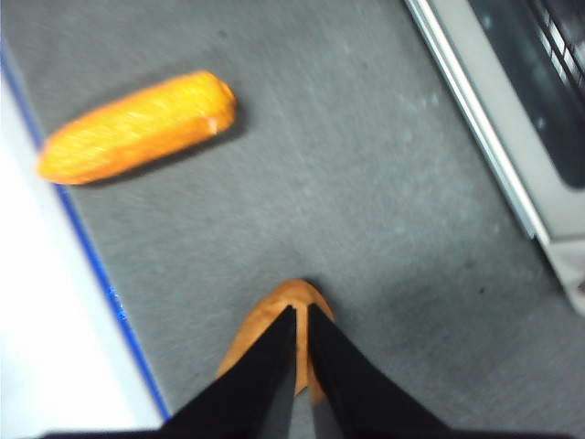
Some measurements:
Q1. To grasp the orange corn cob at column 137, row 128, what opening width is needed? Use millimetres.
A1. 44 millimetres

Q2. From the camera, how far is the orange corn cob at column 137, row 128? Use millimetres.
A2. 271 millimetres

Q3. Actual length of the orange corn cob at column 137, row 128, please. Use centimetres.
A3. 13.9 centimetres

